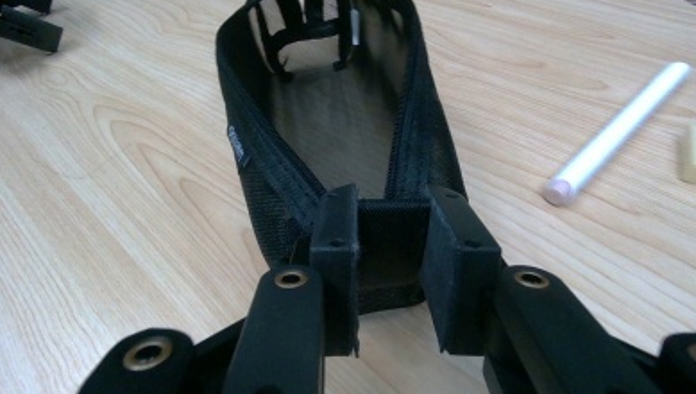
closer to viewer point (381, 244) vs the white stick located at (618, 129):
point (381, 244)
point (83, 13) to the white stick located at (618, 129) straight line (centimeters):
47.6
closest between point (548, 210) and point (36, 178):
point (548, 210)
distance camera to point (526, 22) (centimeters):
31.0
depth to point (585, 271) (centimeters):
17.0
point (83, 13) distance from lens (centimeters):
39.2
point (79, 128) distance to camera (centimeters):
26.9
point (585, 271) ↔ point (548, 210) distance (centimeters):
3.5
